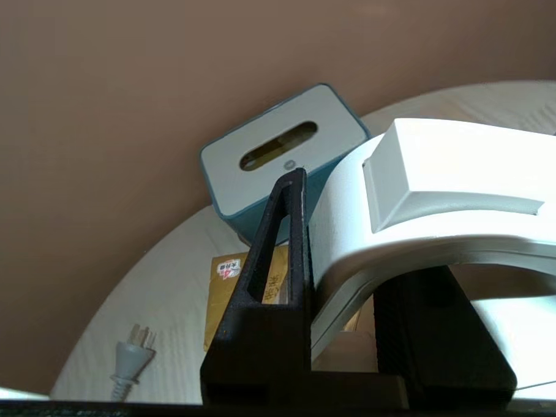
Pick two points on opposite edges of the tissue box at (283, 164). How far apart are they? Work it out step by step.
Real size ≈ 17.0 cm
Edge pixels: (214, 205), (360, 121)
Size in the image = √((360 - 214)² + (205 - 121)²) = 168 px
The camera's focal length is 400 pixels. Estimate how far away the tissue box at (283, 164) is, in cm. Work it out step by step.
Distance = focal length × real size / size in the image = 400 × 17.0 / 168 = 40.5 cm
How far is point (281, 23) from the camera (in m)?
0.39
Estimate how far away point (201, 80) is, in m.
0.40
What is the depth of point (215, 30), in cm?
37.0
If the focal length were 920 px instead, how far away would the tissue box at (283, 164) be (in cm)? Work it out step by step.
Distance = focal length × real size / size in the image = 920 × 17.0 / 168 = 93.1 cm
